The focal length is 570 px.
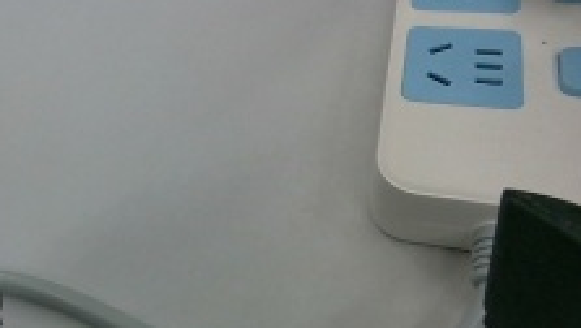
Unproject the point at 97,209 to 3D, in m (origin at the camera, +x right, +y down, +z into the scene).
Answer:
(-0.070, 0.017, 0.197)

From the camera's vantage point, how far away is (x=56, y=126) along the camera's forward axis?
0.732 feet

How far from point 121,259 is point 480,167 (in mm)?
114

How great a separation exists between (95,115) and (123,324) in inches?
3.72

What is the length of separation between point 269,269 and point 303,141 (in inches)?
2.06

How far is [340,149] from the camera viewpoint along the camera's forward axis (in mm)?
207

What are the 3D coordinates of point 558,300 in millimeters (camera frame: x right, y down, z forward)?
(36, 19, 83)

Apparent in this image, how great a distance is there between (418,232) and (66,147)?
136 millimetres

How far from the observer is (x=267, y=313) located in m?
0.171

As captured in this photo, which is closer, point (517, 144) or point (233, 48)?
point (517, 144)

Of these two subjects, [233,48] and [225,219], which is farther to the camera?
[233,48]

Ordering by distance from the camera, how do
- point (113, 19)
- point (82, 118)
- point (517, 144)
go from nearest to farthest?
1. point (517, 144)
2. point (82, 118)
3. point (113, 19)

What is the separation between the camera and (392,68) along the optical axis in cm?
18.8

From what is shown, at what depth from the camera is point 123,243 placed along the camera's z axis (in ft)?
0.618

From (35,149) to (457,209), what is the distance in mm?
158

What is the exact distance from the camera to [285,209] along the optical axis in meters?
0.193

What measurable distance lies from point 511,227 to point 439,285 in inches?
3.50

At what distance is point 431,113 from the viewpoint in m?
0.176

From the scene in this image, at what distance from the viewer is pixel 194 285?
17.8cm

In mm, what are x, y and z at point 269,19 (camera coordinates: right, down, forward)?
(-10, -64, 253)

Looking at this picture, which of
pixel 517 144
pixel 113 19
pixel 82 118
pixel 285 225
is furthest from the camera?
pixel 113 19

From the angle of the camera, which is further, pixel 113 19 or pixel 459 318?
pixel 113 19

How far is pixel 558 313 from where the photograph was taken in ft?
0.273
